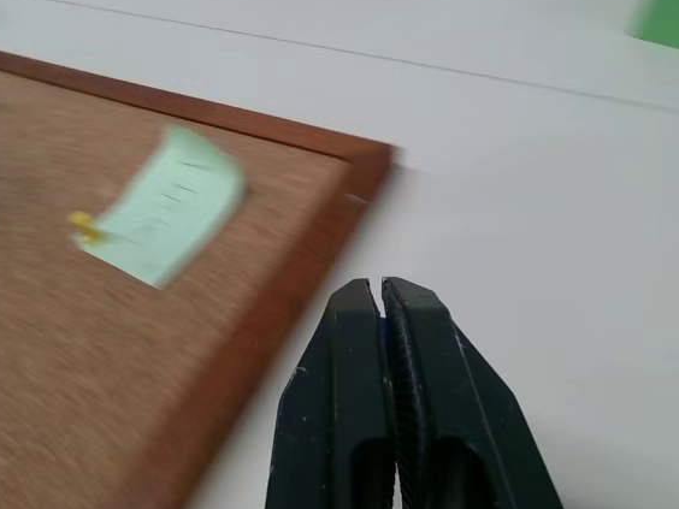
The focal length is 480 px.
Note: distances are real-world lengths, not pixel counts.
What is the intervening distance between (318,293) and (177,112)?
141 mm

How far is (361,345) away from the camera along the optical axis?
0.240 ft

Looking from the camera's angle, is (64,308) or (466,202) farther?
(466,202)

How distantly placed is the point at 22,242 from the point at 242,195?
0.10 metres

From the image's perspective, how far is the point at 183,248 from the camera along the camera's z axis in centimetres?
19.1

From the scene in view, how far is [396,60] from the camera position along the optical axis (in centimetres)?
30.6

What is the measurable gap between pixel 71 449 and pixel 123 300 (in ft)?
0.18

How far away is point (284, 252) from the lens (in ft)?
0.61

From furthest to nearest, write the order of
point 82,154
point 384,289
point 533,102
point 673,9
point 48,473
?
point 673,9 → point 533,102 → point 82,154 → point 48,473 → point 384,289

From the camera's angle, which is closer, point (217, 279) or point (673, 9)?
point (217, 279)

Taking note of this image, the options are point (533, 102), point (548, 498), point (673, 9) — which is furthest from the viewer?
point (673, 9)

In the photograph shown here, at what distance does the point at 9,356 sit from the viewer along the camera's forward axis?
161mm

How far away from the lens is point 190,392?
5.88 inches

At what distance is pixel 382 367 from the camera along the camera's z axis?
70mm

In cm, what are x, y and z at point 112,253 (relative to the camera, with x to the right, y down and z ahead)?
(-9.2, -0.1, 19.0)

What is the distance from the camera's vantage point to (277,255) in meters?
0.19

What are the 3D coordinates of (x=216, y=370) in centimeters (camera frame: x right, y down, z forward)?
(-4.0, 3.8, 15.4)

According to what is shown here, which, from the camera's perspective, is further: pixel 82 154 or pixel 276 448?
pixel 82 154

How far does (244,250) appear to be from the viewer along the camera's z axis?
18.9 centimetres

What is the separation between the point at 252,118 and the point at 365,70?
0.306 feet

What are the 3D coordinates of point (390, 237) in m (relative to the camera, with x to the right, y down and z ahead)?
(0.022, -0.007, 0.206)

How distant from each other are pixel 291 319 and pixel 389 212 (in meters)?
0.08

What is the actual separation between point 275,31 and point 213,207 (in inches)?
7.76
